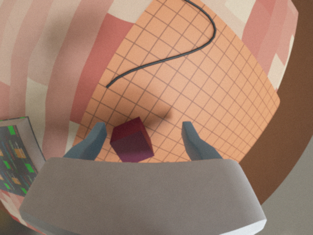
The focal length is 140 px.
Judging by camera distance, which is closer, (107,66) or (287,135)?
(107,66)

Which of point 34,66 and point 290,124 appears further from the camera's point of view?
point 290,124

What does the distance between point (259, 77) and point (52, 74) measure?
0.882 ft

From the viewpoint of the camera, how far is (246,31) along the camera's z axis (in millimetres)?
132

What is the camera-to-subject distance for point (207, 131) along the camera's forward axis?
0.587 feet

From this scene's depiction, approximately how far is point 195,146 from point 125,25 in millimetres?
129

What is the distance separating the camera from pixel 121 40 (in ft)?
0.397

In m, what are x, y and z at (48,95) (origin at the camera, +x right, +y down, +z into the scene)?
(-0.126, -0.025, 0.127)

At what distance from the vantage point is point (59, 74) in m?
0.122

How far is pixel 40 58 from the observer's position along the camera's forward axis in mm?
109

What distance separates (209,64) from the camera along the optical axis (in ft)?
0.471

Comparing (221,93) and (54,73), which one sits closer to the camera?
(54,73)

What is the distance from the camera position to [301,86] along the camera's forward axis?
126.1 cm

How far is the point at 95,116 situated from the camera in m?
0.146

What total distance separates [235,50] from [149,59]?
10.9 centimetres

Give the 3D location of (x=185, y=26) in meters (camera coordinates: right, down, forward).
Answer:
(0.031, -0.096, 0.123)

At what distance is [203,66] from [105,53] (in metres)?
0.106
